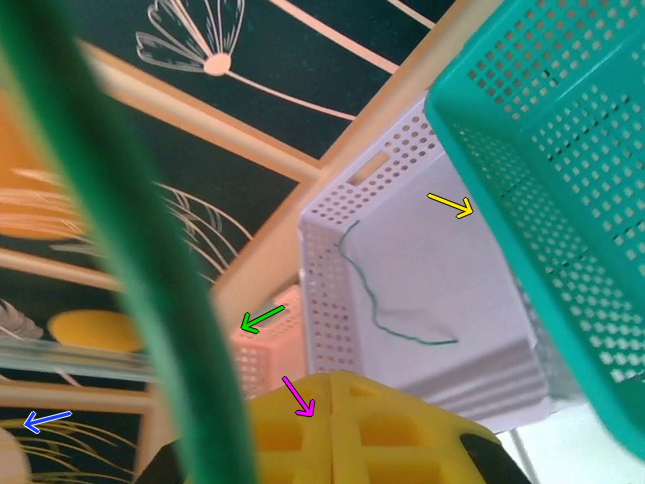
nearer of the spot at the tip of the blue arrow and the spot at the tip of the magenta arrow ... spot at the tip of the magenta arrow
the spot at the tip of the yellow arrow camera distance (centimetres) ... 43.7
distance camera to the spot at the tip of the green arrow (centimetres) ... 62.1
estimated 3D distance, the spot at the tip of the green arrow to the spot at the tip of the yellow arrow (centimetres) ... 37.8
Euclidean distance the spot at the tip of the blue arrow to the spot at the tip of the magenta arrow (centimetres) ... 85.4
